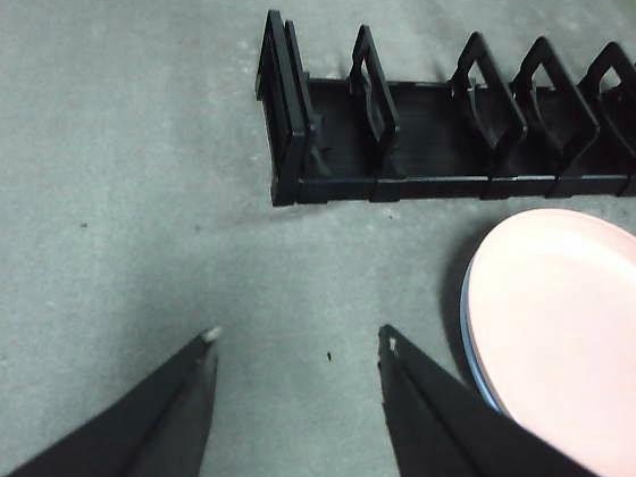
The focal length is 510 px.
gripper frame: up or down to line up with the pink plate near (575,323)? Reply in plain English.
To aim directly at the pink plate near (575,323), the end effector must shift, in its own frame, down.

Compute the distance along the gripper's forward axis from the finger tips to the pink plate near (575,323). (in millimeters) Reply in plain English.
The forward offset of the pink plate near (575,323) from the gripper's fingertips along the approach axis is 210 millimeters.

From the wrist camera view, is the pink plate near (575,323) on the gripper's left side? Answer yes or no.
no

